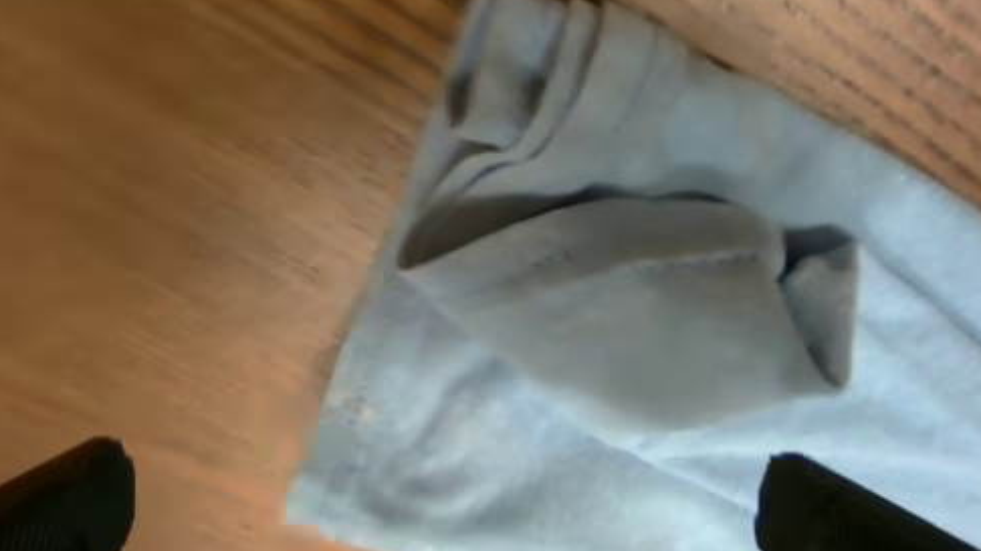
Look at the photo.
Input: The T-shirt at pixel (x=650, y=344), left or right of the fingertips, and how much (mm)?
Output: Right: 44 millimeters
Input: Is the T-shirt at pixel (x=650, y=344) beyond where the jaws end up after a 30 millimeters advance along their pointing direction? Answer yes or no.
Output: Yes
